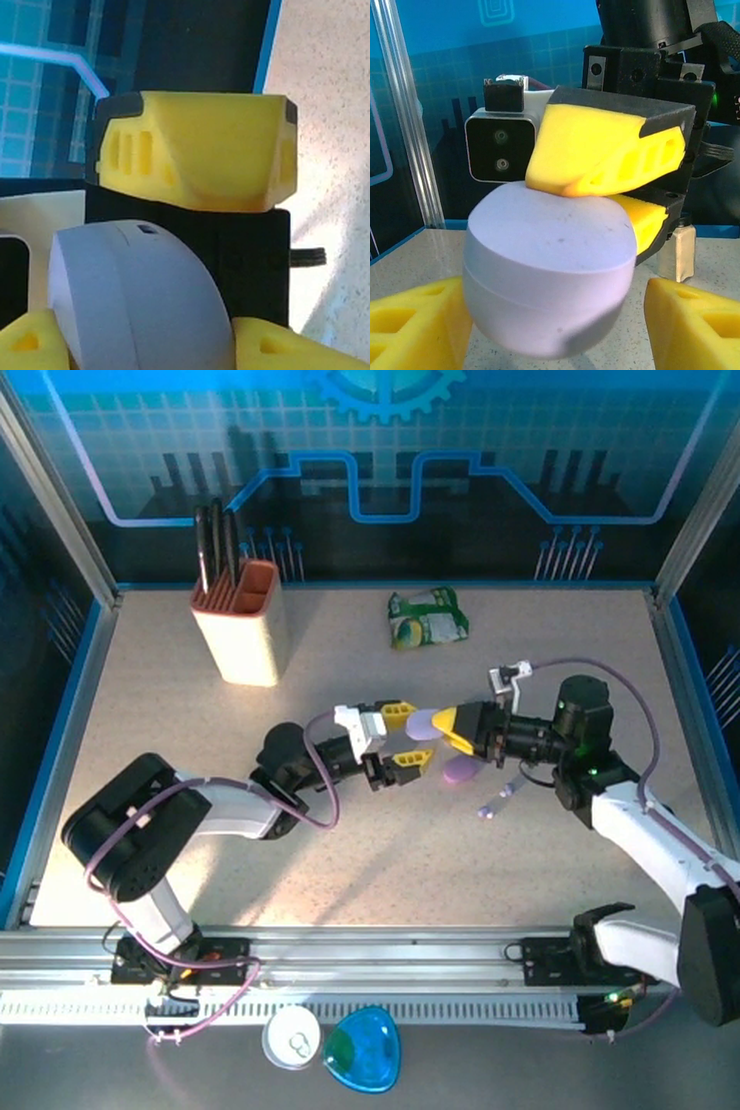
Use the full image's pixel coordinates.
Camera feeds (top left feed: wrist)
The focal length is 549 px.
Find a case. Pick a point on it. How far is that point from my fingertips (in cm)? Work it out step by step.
Where the fingertips would meet: pixel (158, 349), depth ≈ 9.3 cm
Case: pixel (141, 351), depth ≈ 7.6 cm
Ahead = object depth − fingertip depth = 7.6 − 9.3 = -1.7 cm
Right of the fingertips ≈ -0.3 cm
Down from the fingertips ≈ -0.6 cm
Distance = √(ahead² + right² + down²) = √((-1.7)² + (-0.3)² + (-0.6)²) = 1.8 cm
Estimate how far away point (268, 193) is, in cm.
11.7
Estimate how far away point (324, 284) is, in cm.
50.9
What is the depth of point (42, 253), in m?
0.183
